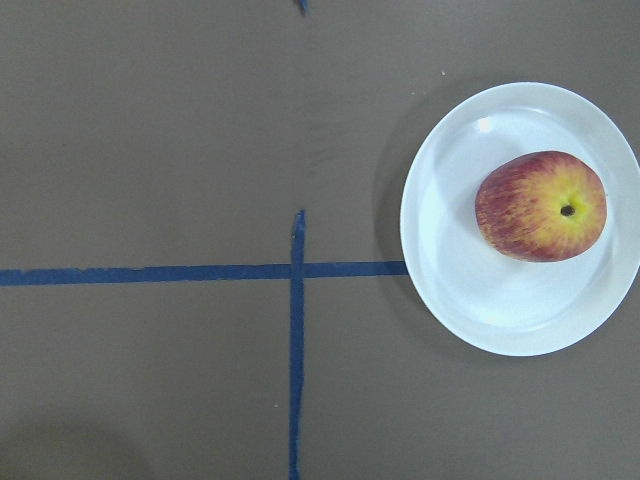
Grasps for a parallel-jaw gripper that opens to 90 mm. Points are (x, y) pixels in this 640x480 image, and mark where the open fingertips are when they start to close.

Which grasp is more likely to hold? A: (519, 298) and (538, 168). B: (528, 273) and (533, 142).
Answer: B

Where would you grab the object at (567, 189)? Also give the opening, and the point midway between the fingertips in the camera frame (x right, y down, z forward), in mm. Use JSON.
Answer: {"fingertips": [[527, 140], [537, 275]], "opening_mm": 90, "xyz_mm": [142, -23, 311]}

